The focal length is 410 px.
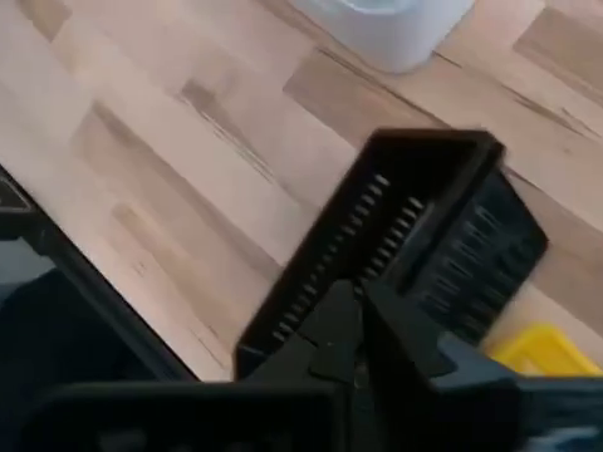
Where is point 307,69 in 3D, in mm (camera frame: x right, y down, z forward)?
(4, -103, 270)

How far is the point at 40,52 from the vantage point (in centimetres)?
34.4

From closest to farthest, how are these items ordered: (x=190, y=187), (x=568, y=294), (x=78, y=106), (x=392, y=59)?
(x=568, y=294) < (x=392, y=59) < (x=190, y=187) < (x=78, y=106)

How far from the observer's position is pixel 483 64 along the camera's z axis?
23.6cm

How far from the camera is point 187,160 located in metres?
0.294

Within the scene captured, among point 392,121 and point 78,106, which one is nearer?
point 392,121

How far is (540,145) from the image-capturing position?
0.223 metres

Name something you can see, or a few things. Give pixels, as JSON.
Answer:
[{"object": "small black grid-walled plastic basket", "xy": [416, 245]}]

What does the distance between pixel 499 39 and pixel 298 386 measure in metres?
0.262

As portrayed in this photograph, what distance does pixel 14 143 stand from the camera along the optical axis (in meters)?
0.347

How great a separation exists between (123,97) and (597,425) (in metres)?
0.342

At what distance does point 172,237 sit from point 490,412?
0.275 metres

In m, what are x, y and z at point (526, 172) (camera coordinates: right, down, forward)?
(0.128, -0.030, 0.225)

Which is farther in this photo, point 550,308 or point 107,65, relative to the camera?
point 107,65

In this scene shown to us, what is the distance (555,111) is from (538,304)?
0.109m

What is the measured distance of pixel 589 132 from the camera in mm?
216

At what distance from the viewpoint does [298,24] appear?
0.274 metres

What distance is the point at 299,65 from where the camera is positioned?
0.892 ft
